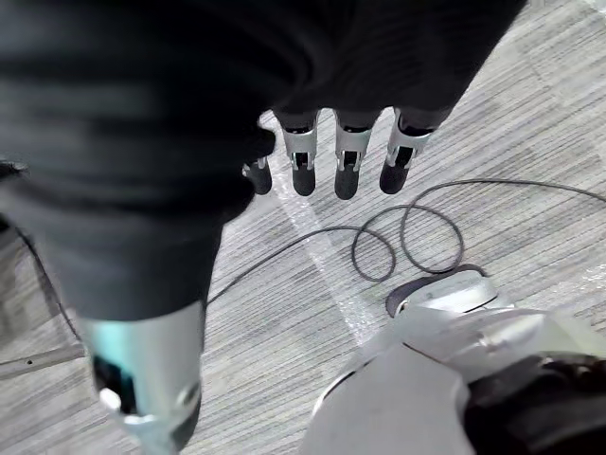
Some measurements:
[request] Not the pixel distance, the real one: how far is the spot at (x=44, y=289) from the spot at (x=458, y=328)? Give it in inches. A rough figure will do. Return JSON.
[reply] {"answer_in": 42}
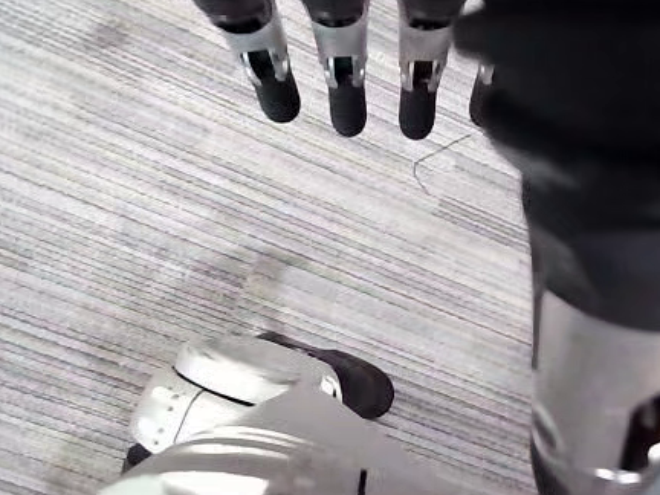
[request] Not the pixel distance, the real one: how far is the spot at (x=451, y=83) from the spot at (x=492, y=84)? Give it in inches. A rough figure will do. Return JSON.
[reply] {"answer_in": 25}
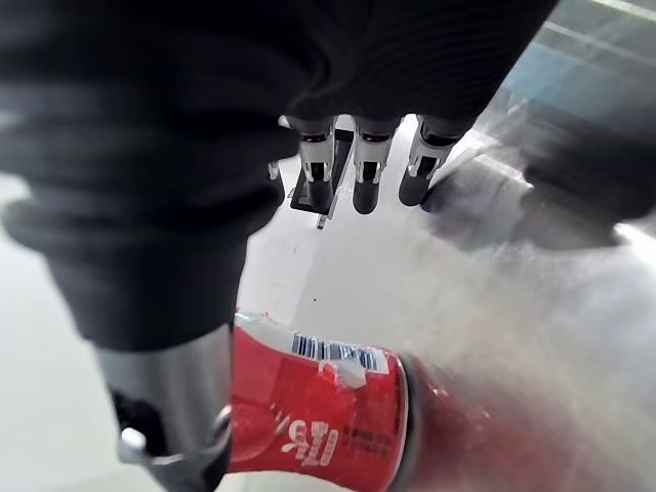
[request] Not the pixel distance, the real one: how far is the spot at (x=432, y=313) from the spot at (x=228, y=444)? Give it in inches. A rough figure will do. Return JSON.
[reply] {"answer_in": 5}
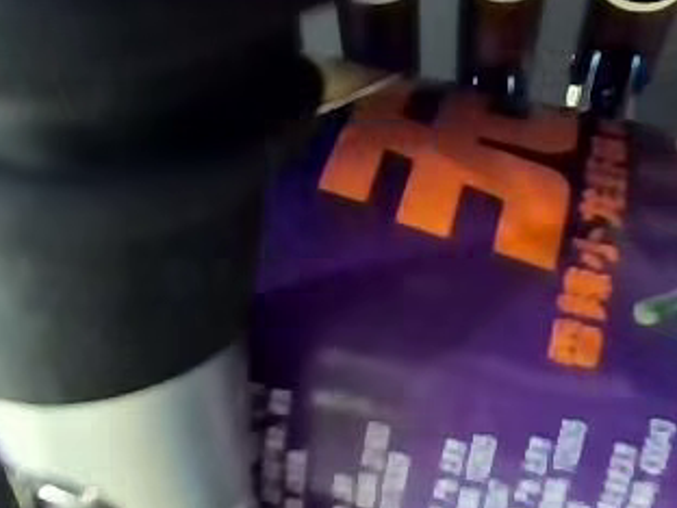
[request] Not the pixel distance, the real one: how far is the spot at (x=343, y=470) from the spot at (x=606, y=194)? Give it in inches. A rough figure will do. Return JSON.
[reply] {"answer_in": 2}
